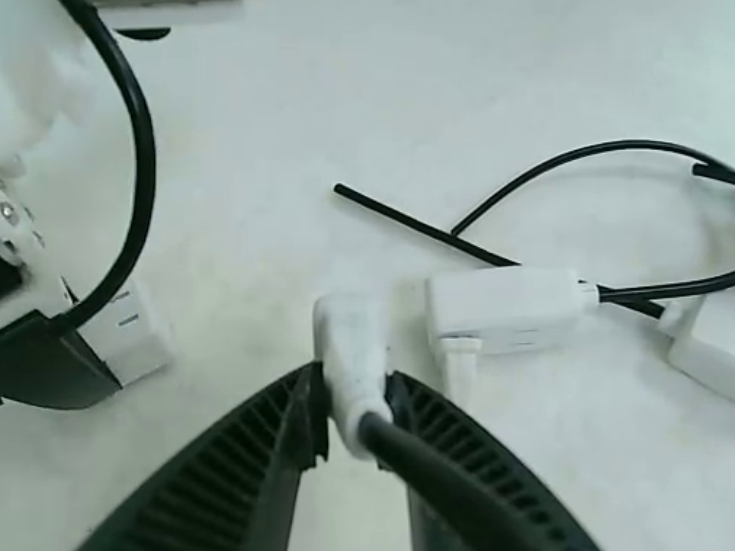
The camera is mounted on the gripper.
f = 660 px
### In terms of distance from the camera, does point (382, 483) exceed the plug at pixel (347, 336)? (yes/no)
Yes.

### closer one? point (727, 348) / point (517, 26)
point (727, 348)

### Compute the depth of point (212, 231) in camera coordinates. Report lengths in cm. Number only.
27.0

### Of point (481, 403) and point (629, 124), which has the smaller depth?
point (481, 403)

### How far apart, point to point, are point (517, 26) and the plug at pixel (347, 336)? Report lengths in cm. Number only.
25.2

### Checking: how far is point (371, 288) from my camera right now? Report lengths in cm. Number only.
25.0

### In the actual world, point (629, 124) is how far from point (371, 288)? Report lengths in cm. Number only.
14.0

